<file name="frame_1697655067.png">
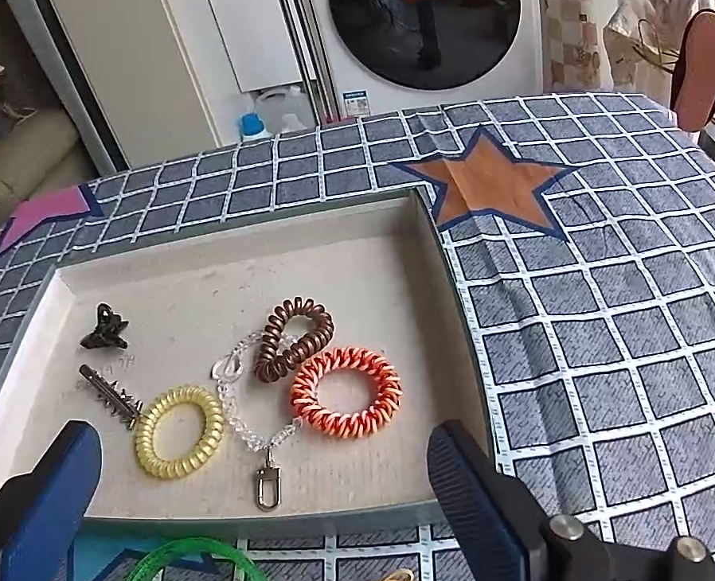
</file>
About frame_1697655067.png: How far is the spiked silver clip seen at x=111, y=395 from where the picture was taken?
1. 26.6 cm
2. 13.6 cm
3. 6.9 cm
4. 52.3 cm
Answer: 1.
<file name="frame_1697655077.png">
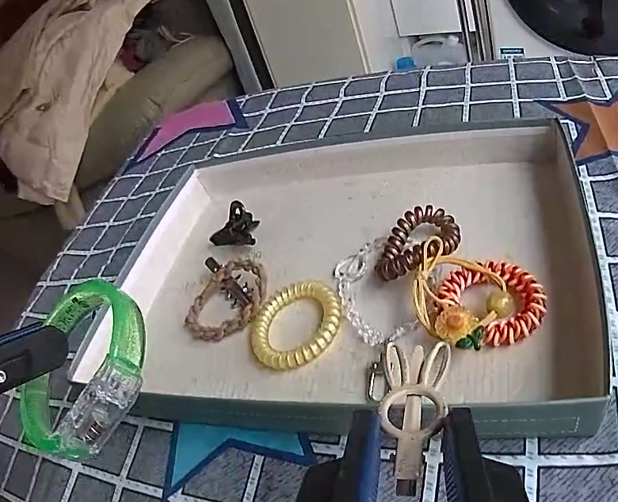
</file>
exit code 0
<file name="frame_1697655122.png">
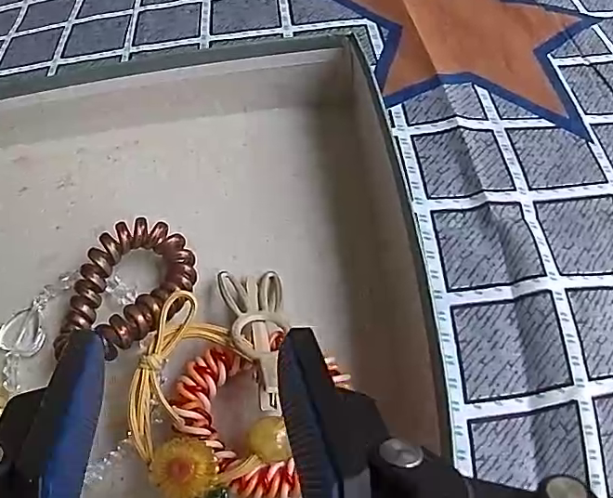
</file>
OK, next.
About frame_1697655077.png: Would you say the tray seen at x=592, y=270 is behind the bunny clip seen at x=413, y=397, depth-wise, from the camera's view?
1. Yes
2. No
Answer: 1.
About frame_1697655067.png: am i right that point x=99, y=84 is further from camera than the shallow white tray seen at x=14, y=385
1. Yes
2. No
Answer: 1.
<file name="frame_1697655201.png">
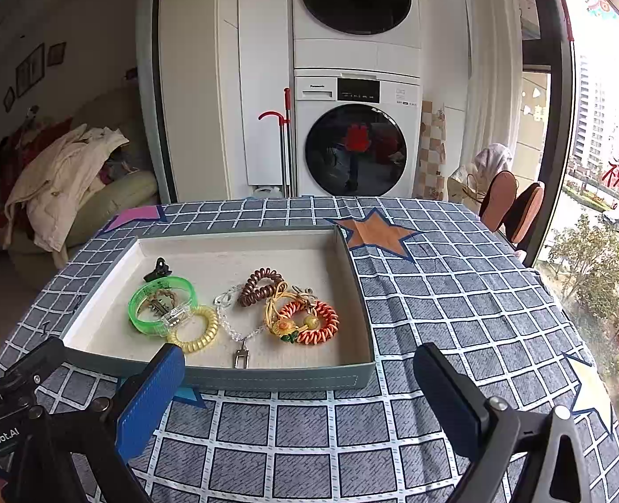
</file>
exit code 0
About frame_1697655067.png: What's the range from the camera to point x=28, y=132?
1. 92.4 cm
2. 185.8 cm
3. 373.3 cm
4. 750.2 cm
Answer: 1.
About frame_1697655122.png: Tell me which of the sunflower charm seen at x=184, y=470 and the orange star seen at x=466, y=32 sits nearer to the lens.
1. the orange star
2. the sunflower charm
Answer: 2.
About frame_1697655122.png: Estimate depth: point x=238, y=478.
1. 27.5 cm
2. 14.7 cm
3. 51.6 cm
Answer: 2.
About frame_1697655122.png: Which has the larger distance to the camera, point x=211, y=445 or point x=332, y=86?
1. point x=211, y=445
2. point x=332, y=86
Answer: 2.
